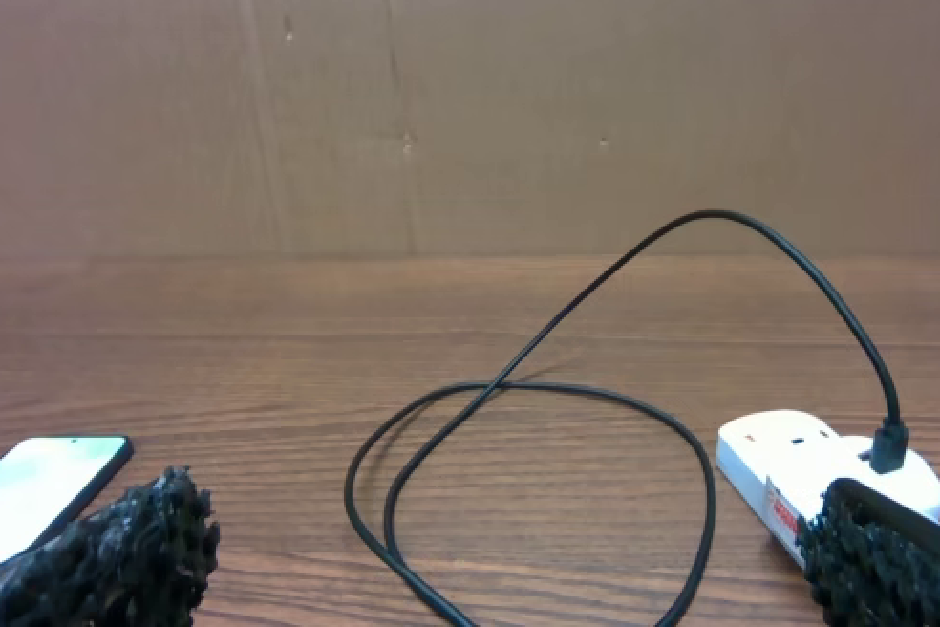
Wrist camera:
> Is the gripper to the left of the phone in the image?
nope
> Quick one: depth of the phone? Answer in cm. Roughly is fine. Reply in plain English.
34 cm, roughly.
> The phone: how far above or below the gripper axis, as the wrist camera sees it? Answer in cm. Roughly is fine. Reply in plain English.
Offset is 18 cm down.
